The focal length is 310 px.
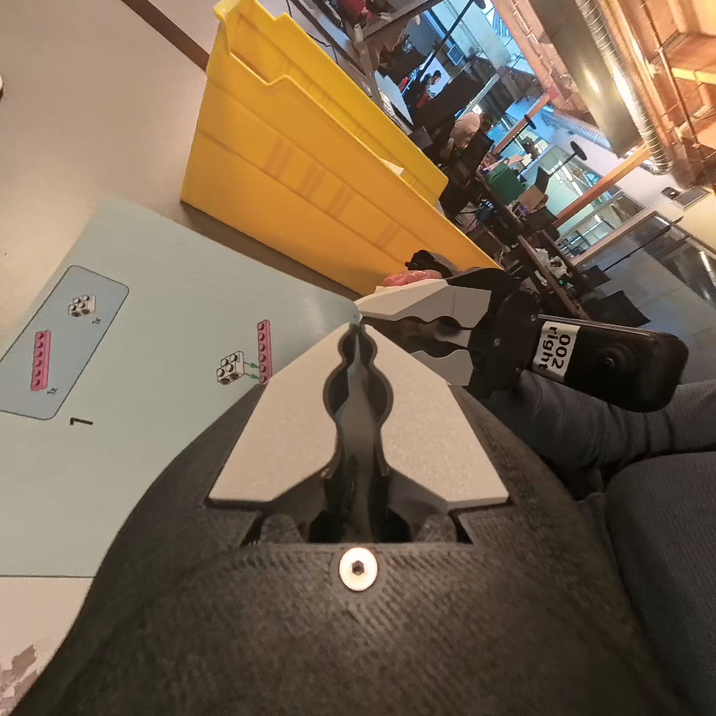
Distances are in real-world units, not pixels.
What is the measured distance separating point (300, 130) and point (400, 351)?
150 mm

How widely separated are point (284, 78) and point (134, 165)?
11.6 centimetres

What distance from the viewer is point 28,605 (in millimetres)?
84

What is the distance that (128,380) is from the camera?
0.427 feet

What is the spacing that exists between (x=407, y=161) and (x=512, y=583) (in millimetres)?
429

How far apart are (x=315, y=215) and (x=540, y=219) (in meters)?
4.837

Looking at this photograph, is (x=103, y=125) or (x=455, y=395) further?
(x=103, y=125)

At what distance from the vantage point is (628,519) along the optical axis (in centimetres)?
28.9

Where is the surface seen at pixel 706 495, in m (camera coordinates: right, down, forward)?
(0.299, 0.117, 0.261)

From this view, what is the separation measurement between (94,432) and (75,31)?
32.4cm

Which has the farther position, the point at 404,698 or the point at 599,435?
the point at 599,435

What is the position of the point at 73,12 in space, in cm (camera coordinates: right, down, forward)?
(-22.6, -27.5, 25.0)

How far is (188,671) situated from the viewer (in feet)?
0.133

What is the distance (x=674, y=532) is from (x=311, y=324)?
34.5 cm

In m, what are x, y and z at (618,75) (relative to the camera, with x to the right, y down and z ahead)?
(3.686, -3.992, 4.314)

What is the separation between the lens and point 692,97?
4523 millimetres

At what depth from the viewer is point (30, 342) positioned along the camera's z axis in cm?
11.6

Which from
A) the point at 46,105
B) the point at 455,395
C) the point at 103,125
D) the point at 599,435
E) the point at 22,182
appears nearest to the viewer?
the point at 455,395

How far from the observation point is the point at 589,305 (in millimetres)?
3256

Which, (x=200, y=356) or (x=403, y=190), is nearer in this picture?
(x=200, y=356)

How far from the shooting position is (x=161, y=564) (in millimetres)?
54

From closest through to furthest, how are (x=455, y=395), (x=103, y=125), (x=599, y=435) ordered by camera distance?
(x=455, y=395) → (x=103, y=125) → (x=599, y=435)

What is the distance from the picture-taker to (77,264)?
0.469ft
